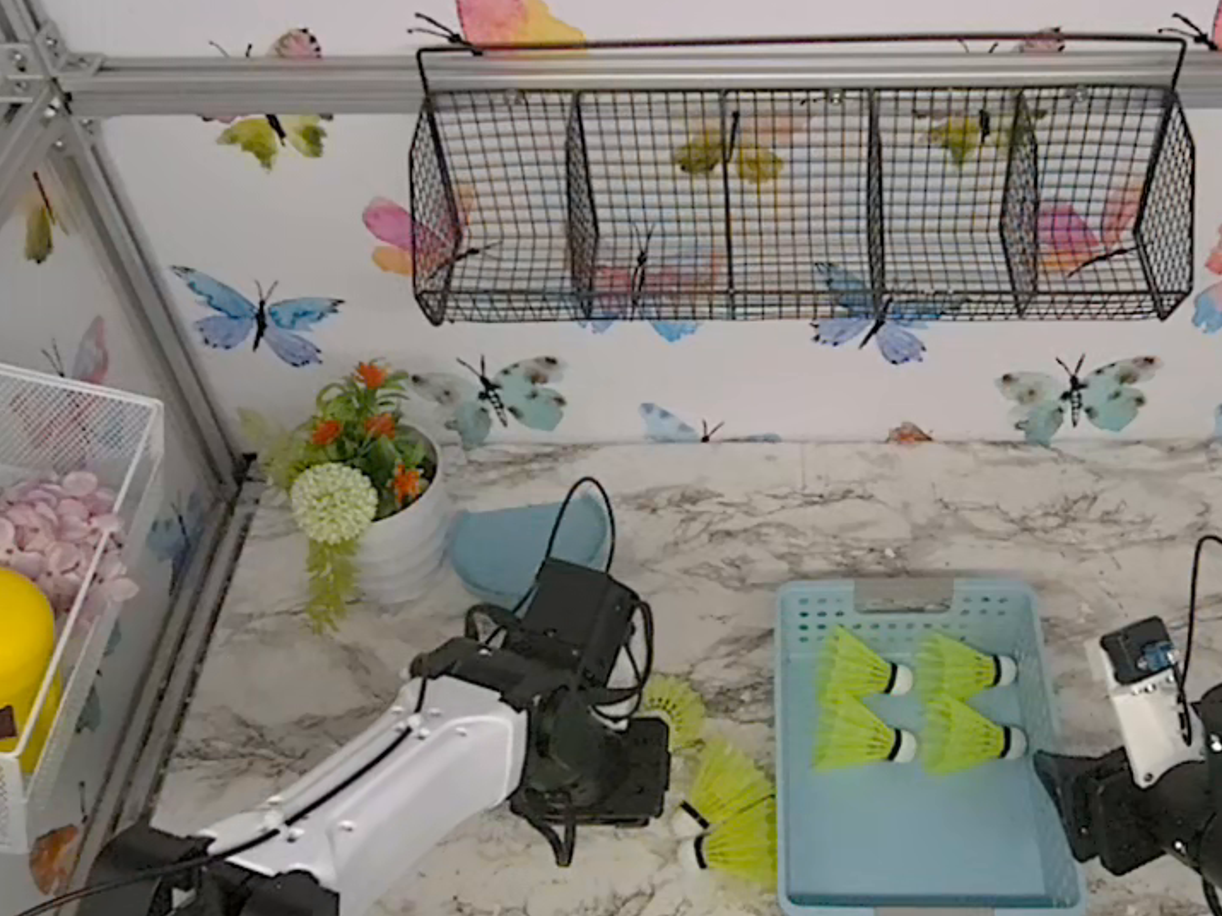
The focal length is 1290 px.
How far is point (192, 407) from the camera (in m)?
1.182
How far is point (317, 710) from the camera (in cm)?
105.2
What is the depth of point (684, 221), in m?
1.020
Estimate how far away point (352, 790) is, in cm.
54.9
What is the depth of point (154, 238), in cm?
108.1
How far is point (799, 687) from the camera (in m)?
1.069
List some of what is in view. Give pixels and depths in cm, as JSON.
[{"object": "white pot with artificial plant", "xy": [363, 477], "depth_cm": 102.5}, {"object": "pink flower bundle", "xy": [64, 528], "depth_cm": 70.4}]
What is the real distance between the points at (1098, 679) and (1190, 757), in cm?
7.2
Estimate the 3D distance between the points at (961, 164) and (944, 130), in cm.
4.1
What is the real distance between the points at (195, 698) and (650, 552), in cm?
40.2
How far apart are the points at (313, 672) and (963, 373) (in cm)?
63.8
